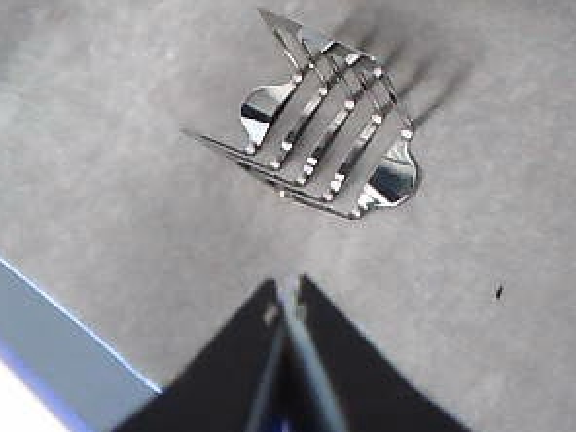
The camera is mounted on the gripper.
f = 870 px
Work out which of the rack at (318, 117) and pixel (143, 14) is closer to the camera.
rack at (318, 117)
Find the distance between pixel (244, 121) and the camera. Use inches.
19.2
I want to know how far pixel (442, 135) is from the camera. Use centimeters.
43.1
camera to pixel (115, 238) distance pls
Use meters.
0.505
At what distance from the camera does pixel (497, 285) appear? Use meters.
0.399
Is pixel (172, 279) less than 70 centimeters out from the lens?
yep
